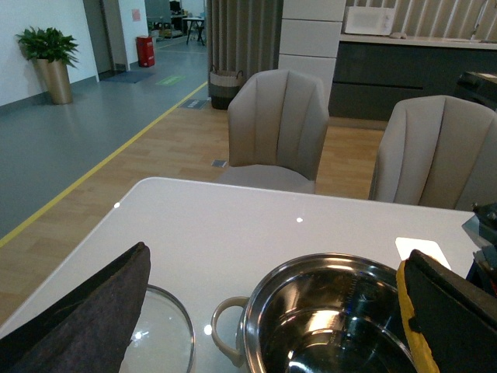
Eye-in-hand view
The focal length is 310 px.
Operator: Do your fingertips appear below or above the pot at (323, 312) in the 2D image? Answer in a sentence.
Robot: In the 2D image, the fingertips are above the pot at (323, 312).
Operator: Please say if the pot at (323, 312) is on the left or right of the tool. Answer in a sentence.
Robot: With the gripper as reference, the pot at (323, 312) sits to the right.
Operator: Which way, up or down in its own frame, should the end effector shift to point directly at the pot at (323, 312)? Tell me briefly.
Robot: Go down.
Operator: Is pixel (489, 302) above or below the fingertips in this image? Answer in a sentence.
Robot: In the image, pixel (489, 302) is below the fingertips.
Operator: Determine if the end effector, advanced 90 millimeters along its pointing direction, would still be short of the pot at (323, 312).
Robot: Yes
